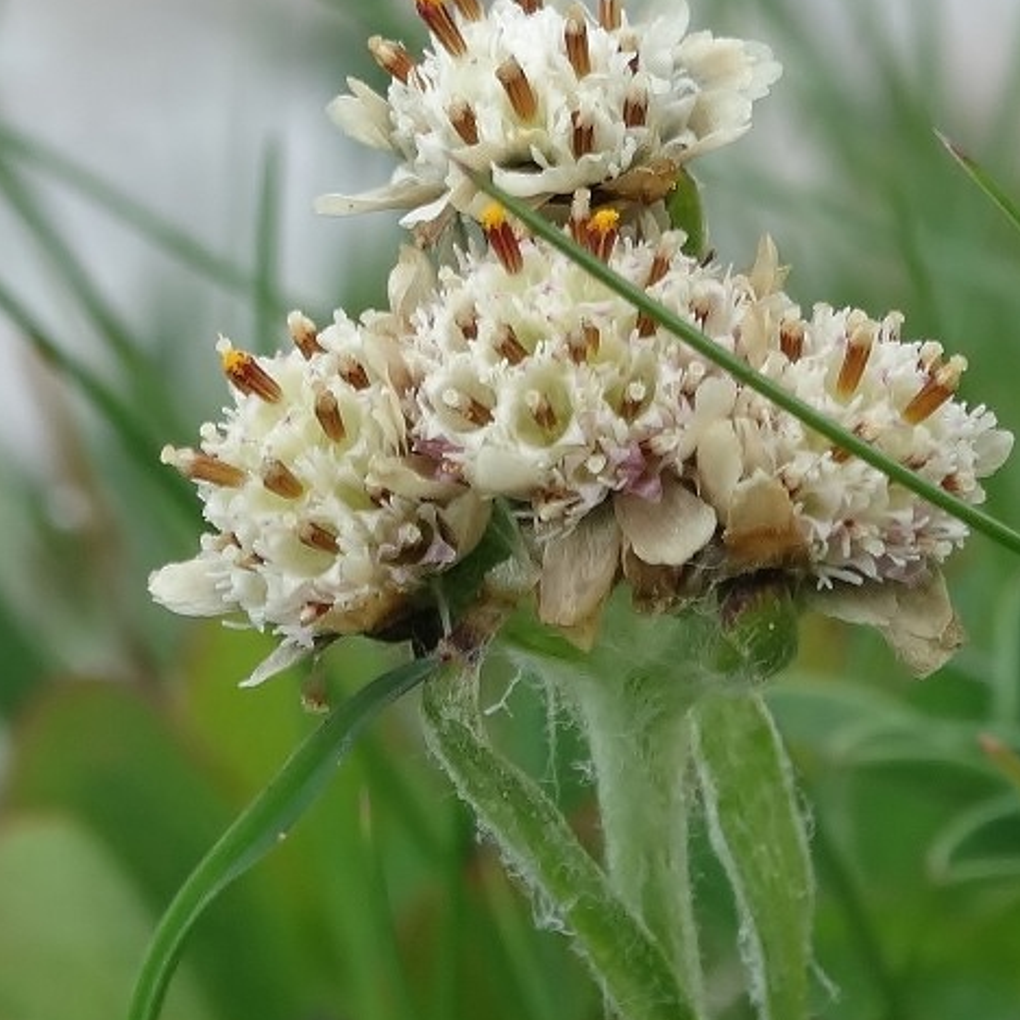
Query: Which is farther away in this picture, the broad green leaf @ (160, 842) or the flower head @ (548, 96)?
Result: The broad green leaf
Query: Quick check: how far is the broad green leaf @ (160, 842) from the clump of flowers @ (569, 365)? Roughly is fine.
Result: 5 centimetres
Query: Would you say the clump of flowers @ (569, 365) or the green leaf @ (77, 964) is farther from the camera?
Result: The green leaf
